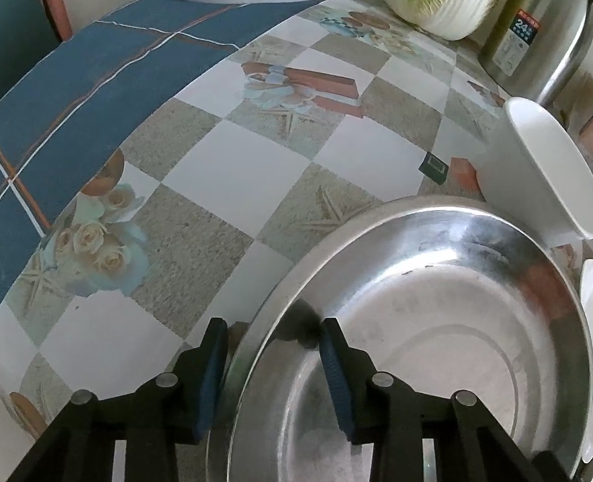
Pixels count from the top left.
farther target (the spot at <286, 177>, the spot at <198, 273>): spot at <286, 177>
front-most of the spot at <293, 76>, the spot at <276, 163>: spot at <276, 163>
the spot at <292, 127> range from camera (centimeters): 17.8
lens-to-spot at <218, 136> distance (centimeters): 17.0
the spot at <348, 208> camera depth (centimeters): 15.9
